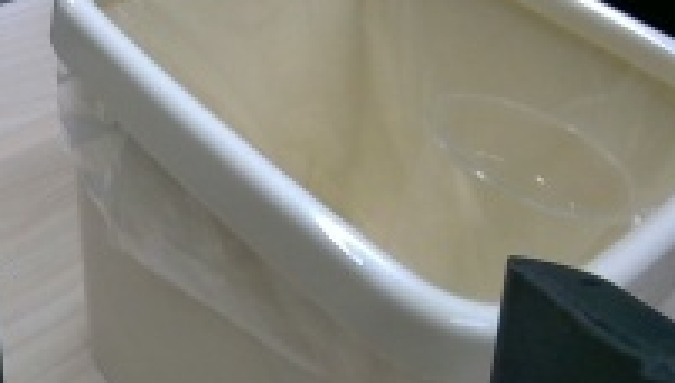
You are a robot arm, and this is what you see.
Of point <223, 250> and point <434, 216>, the camera is farther from point <434, 216>.
Of point <102, 85> and point <367, 169>, the more remote from the camera is point <367, 169>.
The estimated depth of point <354, 129> from the camera is 33.0 cm.
